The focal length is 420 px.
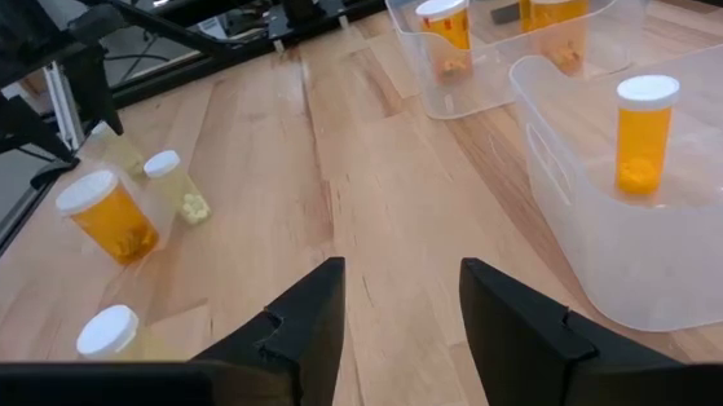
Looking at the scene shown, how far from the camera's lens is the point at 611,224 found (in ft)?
0.514

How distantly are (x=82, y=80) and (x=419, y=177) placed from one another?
12.21 inches

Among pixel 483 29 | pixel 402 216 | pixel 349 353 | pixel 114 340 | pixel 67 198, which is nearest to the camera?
pixel 114 340

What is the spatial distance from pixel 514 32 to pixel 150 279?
43.1cm

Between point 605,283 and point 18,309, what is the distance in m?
0.423

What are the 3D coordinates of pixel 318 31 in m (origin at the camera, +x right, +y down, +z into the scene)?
(-0.067, -0.270, 0.660)

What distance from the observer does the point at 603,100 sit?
315 millimetres

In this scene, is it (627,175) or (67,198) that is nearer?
(627,175)

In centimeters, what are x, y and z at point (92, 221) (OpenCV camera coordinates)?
(-20.1, 1.4, 31.5)

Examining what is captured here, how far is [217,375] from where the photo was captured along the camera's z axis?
0.035m

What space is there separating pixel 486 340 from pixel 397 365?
12.9 cm

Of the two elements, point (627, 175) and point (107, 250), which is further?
point (107, 250)

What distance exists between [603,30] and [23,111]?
49.4 centimetres

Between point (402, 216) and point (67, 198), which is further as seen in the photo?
point (67, 198)

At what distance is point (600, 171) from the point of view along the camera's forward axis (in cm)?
26.1

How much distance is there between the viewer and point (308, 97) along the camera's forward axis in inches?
19.30

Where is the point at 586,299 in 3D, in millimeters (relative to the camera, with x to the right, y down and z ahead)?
(111, 47, 203)

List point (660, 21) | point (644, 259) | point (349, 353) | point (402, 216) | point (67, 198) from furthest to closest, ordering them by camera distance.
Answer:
point (660, 21)
point (67, 198)
point (402, 216)
point (349, 353)
point (644, 259)

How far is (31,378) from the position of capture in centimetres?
3.4

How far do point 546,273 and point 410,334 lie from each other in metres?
0.079

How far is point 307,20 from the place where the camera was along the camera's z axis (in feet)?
2.154

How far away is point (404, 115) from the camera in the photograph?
39.0cm

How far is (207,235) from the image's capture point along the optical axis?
1.112 feet
